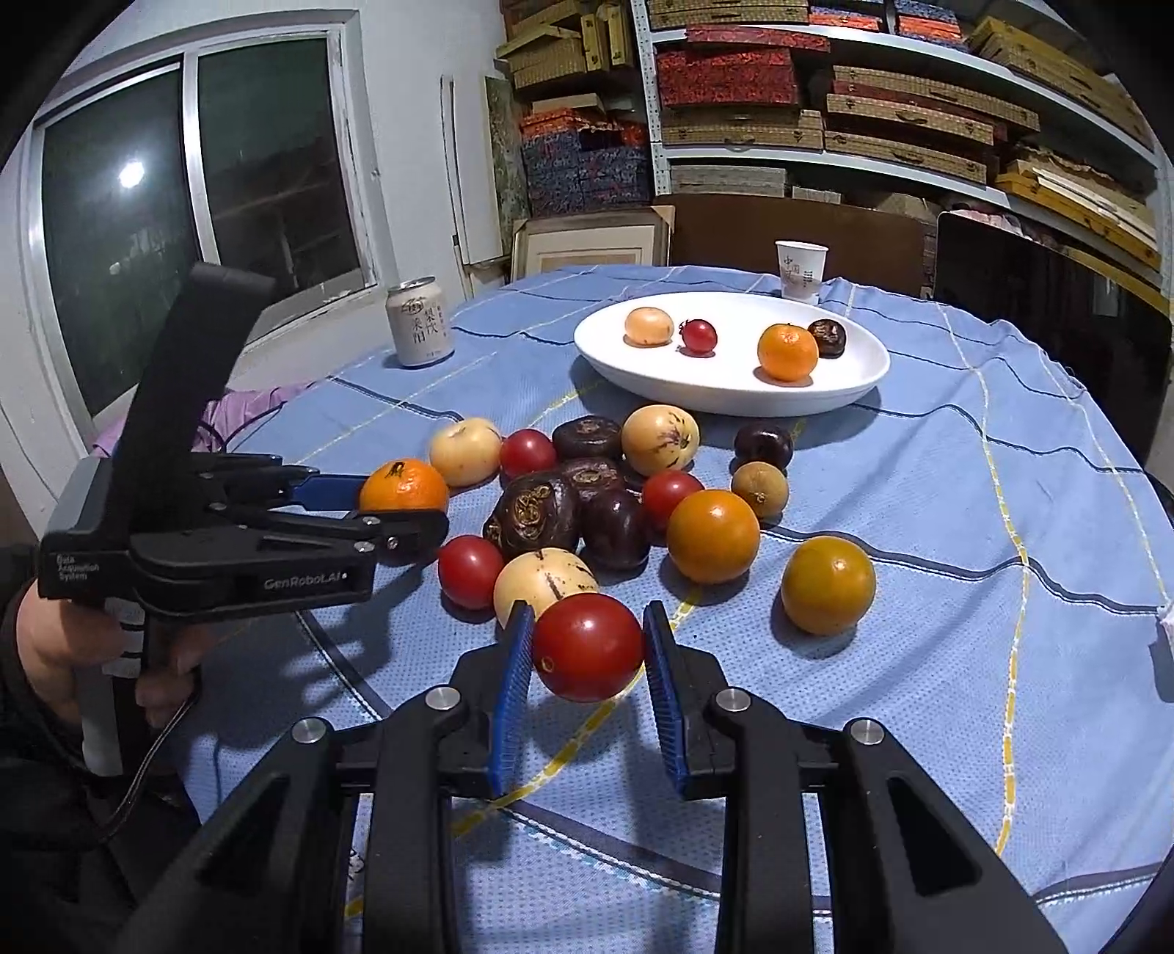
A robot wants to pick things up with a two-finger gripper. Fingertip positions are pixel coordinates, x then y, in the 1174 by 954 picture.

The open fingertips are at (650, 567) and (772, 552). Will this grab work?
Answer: Yes

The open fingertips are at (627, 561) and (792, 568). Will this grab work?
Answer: No

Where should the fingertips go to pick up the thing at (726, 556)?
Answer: [[646, 575], [763, 530]]

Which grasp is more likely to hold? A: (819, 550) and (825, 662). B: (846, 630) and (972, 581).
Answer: A

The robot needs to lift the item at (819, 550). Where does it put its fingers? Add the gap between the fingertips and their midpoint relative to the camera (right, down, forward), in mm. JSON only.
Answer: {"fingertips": [[776, 553], [873, 652]], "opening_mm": 61, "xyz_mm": [90, 38, 155]}

